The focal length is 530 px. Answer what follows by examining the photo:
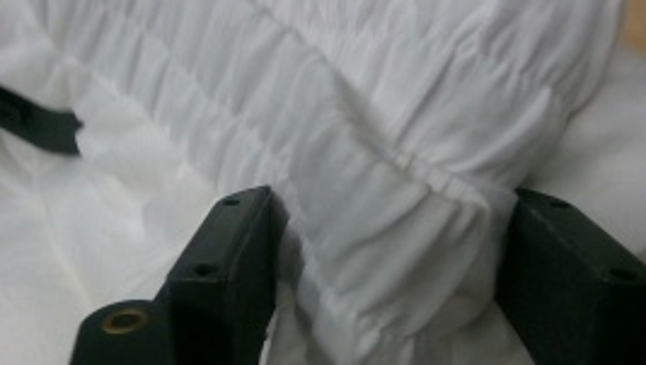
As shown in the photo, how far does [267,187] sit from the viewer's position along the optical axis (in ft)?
0.353

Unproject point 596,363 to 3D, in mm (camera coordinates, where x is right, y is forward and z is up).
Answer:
(38, 70, -25)

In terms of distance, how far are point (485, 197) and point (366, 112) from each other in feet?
0.089

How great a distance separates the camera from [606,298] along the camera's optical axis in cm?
6.8

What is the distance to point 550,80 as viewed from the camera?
0.323ft

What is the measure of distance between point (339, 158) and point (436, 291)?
2.8 centimetres

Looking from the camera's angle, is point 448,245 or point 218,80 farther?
point 218,80

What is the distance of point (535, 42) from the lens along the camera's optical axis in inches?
3.78

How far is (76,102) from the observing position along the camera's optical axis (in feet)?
0.542

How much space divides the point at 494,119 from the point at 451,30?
0.060ft

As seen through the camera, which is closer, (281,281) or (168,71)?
(281,281)

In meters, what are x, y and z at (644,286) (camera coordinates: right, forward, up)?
(0.043, 0.068, -0.014)

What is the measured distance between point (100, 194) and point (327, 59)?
0.328 feet

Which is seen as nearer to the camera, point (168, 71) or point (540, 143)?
point (540, 143)

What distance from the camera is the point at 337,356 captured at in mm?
87

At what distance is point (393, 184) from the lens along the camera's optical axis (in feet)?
0.284

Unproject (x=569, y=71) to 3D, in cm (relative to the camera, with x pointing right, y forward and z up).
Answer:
(4.7, 9.9, 2.1)

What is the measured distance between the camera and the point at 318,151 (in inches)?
3.74

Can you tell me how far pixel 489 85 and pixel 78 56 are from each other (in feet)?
0.417

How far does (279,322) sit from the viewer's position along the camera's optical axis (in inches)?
3.77

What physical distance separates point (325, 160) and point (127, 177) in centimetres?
9.6
